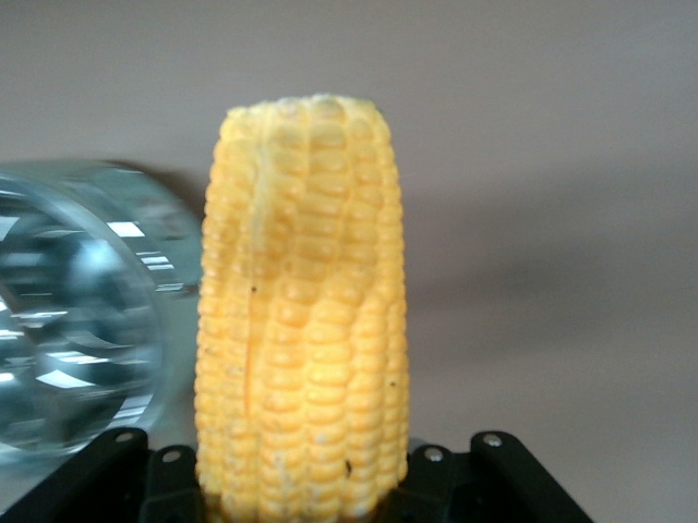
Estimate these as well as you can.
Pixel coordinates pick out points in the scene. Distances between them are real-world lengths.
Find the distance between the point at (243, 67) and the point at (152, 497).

0.359 m

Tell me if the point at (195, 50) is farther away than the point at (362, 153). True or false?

true

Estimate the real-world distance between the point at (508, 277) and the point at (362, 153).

0.344 m

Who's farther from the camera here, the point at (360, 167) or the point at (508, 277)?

the point at (508, 277)

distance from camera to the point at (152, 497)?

0.090 m

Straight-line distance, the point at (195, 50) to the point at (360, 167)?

0.353 m

